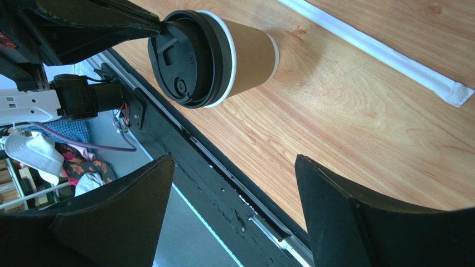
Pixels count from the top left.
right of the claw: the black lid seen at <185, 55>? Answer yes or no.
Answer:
No.
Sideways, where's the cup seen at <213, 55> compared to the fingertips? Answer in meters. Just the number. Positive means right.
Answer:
-0.017
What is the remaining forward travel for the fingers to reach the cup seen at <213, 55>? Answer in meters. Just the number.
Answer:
0.091
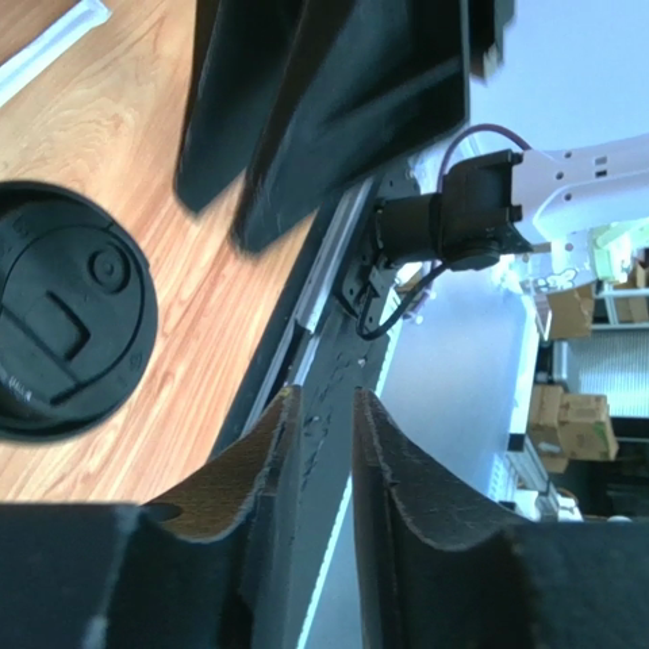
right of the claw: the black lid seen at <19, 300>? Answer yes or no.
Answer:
No.
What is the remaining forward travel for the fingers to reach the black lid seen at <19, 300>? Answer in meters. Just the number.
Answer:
0.036
